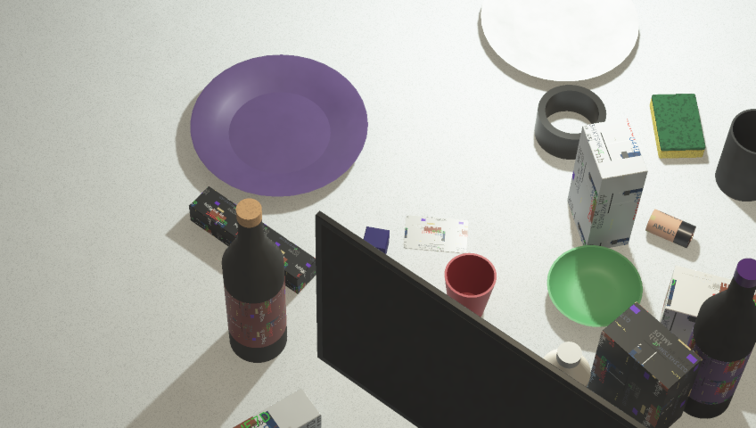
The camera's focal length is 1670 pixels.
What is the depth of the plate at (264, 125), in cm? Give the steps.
True span ≈ 24.8 cm
Endpoints: (191, 131), (366, 119)
Span in pixels = √((366 - 191)² + (131 - 119)²) = 175 px
Depth = focal length × true span / span in pixels = 1670 × 24.8 / 175 = 236.7 cm
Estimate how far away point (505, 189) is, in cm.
233.8
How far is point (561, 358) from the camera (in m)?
2.019
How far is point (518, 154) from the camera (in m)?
2.372
